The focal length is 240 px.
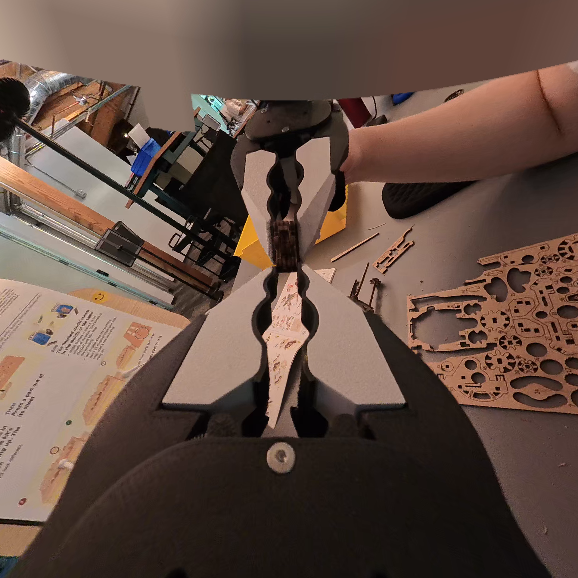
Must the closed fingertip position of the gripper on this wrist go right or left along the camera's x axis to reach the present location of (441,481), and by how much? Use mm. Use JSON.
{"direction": "right", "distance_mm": 30}

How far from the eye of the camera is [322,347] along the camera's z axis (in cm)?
8.0

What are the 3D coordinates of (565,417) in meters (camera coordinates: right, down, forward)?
(0.215, 0.100, 0.188)

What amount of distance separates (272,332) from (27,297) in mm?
416

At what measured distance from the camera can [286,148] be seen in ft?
0.65

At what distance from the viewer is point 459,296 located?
28.8cm

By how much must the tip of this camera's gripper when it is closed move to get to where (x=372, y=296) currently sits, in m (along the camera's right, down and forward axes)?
(0.125, 0.025, 0.210)

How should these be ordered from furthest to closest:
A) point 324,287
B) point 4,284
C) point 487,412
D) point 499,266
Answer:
1. point 4,284
2. point 499,266
3. point 487,412
4. point 324,287

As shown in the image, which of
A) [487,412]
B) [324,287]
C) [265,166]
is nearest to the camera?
[324,287]

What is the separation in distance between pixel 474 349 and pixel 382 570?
280 millimetres

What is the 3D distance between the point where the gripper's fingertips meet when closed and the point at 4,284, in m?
0.53

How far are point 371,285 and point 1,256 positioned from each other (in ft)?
15.10

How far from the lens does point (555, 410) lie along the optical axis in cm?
19.1

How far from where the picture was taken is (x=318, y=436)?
32.3 cm

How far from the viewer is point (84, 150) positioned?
464.6cm

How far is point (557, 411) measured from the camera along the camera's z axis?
0.19 metres

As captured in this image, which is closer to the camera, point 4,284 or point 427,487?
point 427,487

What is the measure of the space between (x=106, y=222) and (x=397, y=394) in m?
3.35

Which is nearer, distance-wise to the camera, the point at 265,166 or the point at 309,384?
the point at 309,384

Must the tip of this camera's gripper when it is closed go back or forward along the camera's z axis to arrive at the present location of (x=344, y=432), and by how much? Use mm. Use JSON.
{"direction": "back", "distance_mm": 95}

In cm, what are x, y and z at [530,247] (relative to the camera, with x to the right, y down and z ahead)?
(25.8, -4.5, 25.9)

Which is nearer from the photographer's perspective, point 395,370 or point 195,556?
point 195,556

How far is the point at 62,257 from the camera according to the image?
3.31 m

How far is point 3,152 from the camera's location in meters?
2.71

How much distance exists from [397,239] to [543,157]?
181mm

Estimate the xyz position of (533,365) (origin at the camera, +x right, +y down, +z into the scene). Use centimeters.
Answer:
(21.5, 6.8, 21.3)

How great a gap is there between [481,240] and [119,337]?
572mm
